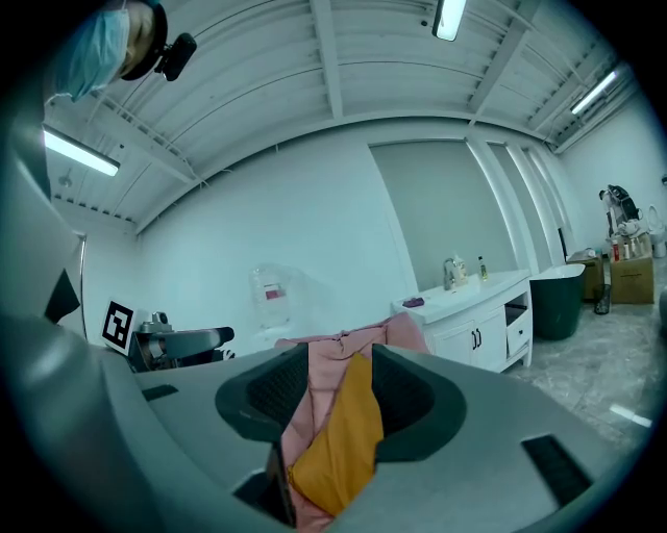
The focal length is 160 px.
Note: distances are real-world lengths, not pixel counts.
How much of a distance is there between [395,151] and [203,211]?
2445mm

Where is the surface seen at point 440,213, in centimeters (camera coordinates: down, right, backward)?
(-55.6, 109.0, -142.6)

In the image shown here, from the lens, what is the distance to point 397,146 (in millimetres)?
1567

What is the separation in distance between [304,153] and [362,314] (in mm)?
1750

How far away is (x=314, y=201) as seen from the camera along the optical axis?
1.413 metres

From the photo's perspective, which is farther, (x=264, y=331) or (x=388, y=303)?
(x=388, y=303)

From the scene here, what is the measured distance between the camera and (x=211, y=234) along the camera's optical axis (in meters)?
1.503

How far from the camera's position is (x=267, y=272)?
1.101 meters

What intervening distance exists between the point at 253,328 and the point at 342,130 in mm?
2334

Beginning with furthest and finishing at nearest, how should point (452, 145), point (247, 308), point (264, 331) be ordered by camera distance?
point (452, 145)
point (247, 308)
point (264, 331)

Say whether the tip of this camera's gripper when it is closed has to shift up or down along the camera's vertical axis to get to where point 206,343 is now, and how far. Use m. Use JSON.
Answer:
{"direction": "down", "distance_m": 0.038}

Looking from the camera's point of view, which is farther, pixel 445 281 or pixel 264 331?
pixel 445 281

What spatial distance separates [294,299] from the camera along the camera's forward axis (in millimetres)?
1297

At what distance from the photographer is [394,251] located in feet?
4.262

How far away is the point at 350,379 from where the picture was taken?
0.478 metres

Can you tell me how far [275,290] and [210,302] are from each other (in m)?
1.025

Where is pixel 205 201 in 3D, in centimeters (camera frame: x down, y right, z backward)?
(-82.9, -164.4, -156.8)

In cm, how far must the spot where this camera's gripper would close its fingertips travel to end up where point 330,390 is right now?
63.9

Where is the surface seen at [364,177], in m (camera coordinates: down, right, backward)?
(-0.869, 0.273, -1.394)

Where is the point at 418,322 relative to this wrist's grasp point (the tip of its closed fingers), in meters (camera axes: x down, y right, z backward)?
(0.249, 0.456, -0.670)

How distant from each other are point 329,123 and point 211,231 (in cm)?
178.2

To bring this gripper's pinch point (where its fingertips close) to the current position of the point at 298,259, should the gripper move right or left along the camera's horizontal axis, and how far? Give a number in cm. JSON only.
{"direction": "left", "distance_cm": 32.5}

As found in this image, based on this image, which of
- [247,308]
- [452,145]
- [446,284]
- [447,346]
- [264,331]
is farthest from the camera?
[452,145]

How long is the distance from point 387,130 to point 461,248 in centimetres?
156.1

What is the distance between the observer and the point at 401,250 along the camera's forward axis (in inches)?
50.92

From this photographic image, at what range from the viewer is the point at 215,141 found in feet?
4.021
